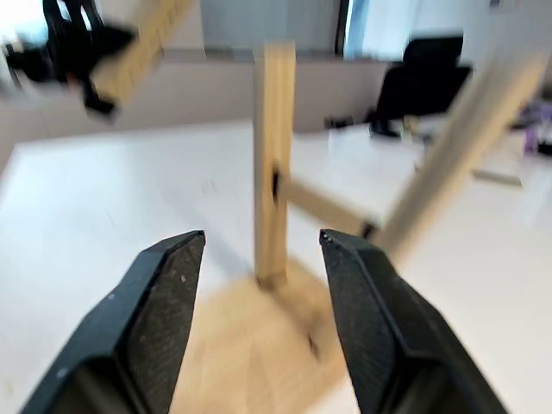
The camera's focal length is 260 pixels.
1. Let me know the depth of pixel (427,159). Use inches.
5.2
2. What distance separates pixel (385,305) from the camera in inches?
2.3
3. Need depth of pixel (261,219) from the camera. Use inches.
10.1
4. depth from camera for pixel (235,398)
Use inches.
7.7
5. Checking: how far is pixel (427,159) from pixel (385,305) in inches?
4.1
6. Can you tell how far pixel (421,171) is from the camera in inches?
5.3
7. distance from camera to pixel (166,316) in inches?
2.7
